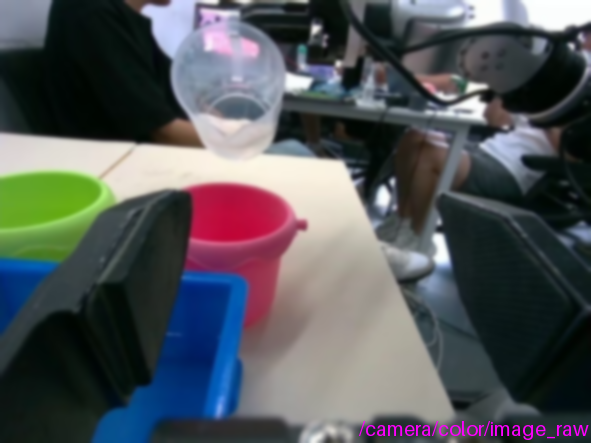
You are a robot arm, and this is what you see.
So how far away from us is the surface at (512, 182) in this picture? 48.0 inches.
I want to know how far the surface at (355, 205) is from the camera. 20.0 inches.
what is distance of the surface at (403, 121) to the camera 42.3 inches.
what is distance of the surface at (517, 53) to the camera 11.1 inches.
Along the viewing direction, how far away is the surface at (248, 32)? 10.8 inches.
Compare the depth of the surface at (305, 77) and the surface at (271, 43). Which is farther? The surface at (305, 77).
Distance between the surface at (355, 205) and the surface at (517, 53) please 10.5 inches.
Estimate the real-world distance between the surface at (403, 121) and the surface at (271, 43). 34.8 inches.
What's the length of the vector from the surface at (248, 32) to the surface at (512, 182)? 48.1 inches.
